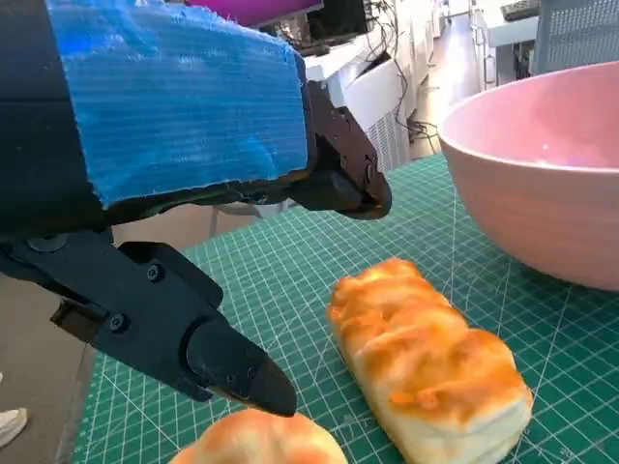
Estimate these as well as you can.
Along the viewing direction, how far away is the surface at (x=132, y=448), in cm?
20.0 cm

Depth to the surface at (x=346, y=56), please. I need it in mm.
1398 mm

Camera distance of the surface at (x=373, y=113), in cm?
164.2 cm

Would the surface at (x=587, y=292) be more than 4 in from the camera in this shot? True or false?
true

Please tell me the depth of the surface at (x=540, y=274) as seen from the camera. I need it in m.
0.240 m

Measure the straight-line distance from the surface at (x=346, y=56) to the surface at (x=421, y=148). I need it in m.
0.946 m

